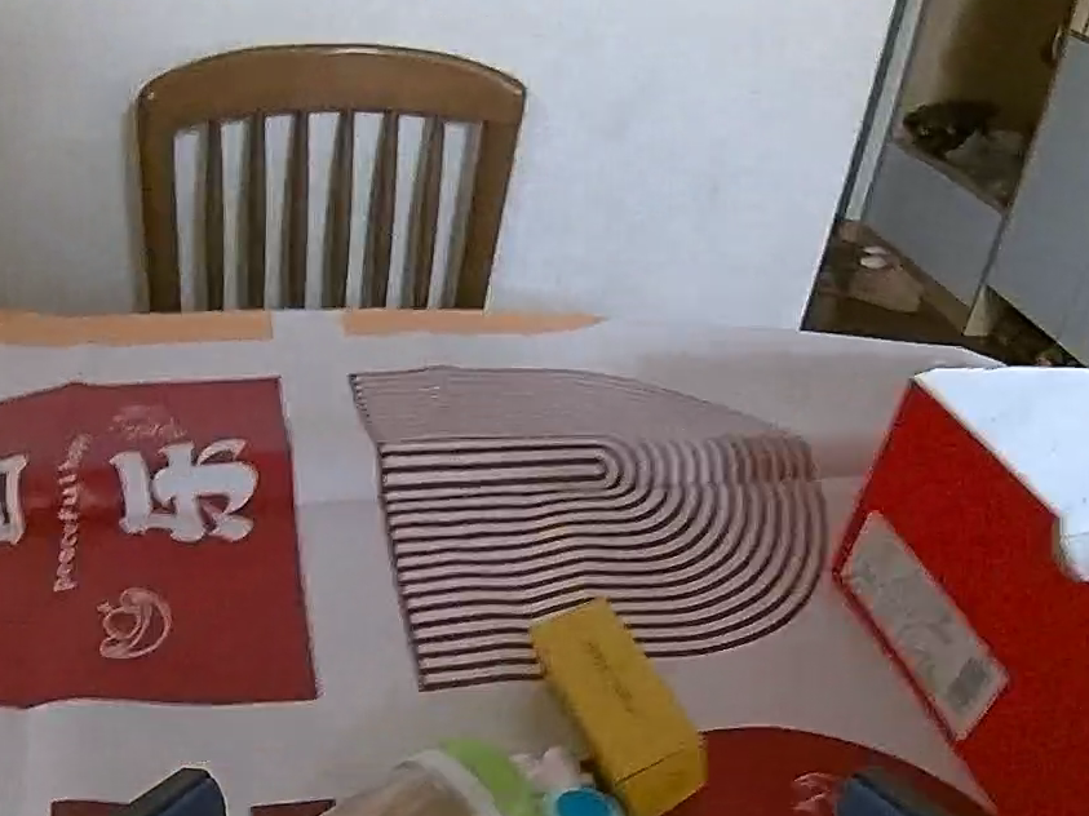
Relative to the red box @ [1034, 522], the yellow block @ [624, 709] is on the left in the image.
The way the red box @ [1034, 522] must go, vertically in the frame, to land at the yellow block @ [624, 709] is down.
